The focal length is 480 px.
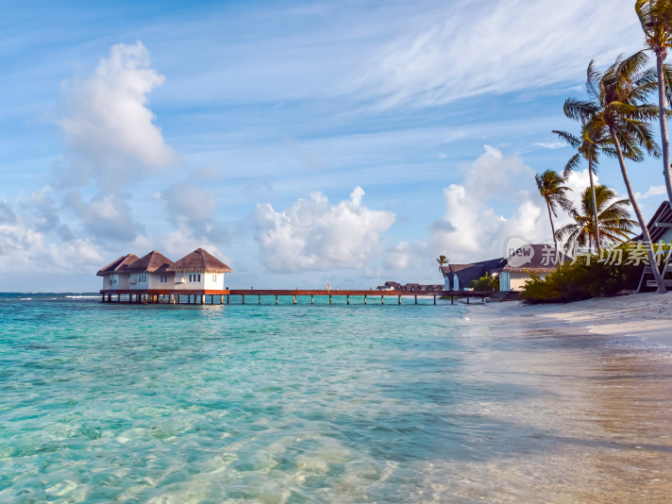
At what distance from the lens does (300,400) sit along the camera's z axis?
6.31 meters

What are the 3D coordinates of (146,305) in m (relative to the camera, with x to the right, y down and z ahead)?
(-19.18, 5.41, 48.73)

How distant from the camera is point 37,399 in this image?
22.2 feet

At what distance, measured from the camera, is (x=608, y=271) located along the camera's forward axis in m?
23.2

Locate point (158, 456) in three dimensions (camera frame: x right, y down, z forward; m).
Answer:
(-1.57, 1.80, 4.24)

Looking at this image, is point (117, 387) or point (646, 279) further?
point (646, 279)

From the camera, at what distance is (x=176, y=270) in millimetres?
45372

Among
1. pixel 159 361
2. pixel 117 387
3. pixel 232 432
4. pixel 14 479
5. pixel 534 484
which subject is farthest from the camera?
pixel 159 361

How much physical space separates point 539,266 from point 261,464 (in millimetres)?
45586

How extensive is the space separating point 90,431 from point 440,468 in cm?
374

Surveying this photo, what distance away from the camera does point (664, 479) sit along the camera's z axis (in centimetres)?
297

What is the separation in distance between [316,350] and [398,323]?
37.0ft

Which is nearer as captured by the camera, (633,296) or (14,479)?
(14,479)

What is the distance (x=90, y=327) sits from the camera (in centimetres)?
2035

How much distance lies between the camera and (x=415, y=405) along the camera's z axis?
5684 mm

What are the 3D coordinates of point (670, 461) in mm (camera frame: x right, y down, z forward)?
(2309, 1443, 3303)

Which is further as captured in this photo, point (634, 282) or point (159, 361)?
point (634, 282)

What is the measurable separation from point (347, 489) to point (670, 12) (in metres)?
16.8

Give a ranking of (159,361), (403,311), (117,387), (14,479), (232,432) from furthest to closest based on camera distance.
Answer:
1. (403,311)
2. (159,361)
3. (117,387)
4. (232,432)
5. (14,479)

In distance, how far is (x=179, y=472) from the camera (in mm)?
3823

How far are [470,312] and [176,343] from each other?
67.1 ft

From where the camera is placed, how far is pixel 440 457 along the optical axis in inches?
149

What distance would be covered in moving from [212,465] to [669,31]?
57.0 ft
